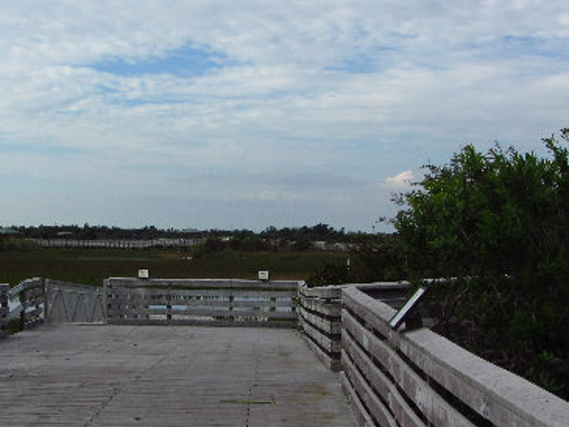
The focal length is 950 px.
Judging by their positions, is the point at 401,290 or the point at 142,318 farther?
the point at 142,318

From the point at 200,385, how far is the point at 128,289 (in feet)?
47.0

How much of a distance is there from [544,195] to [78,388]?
456 centimetres

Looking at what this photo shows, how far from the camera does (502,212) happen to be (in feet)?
24.3

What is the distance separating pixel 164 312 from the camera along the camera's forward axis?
22901 millimetres

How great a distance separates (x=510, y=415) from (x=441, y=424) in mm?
1041

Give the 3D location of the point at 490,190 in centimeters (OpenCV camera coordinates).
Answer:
(164, -18, 788)

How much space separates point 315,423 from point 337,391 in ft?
5.67

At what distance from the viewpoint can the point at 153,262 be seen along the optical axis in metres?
57.9

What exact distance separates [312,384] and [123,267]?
175ft

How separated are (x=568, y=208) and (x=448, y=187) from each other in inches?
93.9

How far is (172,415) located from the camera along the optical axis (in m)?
7.64

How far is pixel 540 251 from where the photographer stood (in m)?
6.74

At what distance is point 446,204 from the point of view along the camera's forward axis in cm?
858

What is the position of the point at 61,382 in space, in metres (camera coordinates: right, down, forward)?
(-2.23, 1.70, 9.27)

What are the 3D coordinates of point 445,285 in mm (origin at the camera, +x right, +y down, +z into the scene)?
(1239, 570, 7567)

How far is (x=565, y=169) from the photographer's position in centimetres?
770

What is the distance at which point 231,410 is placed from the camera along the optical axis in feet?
26.2

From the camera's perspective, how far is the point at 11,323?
23.6m
